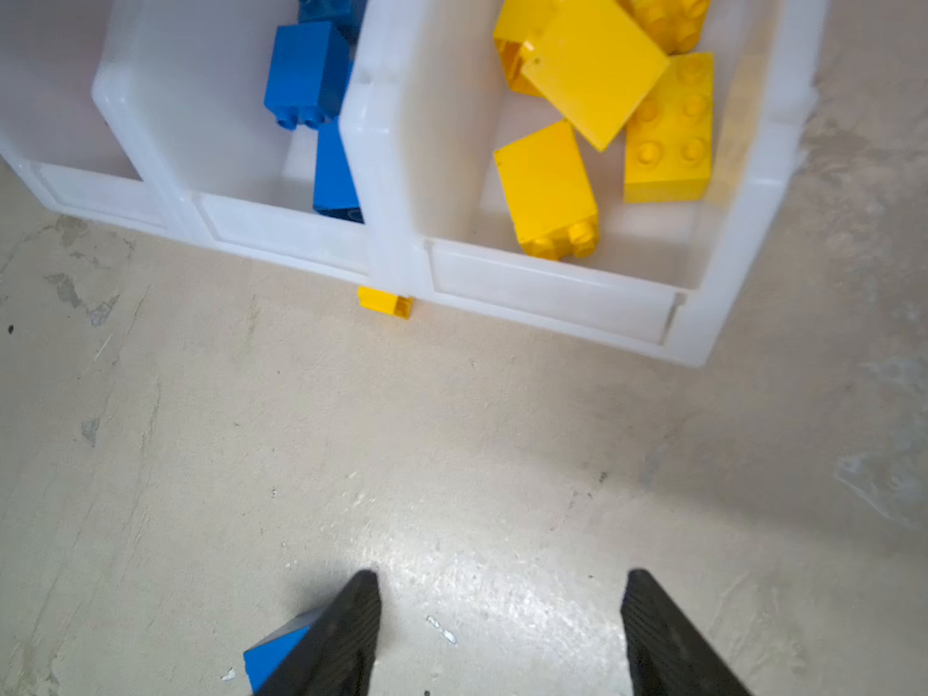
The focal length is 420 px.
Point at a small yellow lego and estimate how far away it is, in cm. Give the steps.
Pixel: (384, 301)
Edges: (359, 296), (411, 310)
Apparent size = √((411 - 359)² + (310 - 296)²) = 54 px
Actual size ≈ 2.5 cm
Distance from the camera = focal length · actual size / apparent size = 420 · 2.5 / 54 = 19.4 cm
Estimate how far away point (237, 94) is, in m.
0.201
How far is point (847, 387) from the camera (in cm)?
16.0
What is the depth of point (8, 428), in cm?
28.3
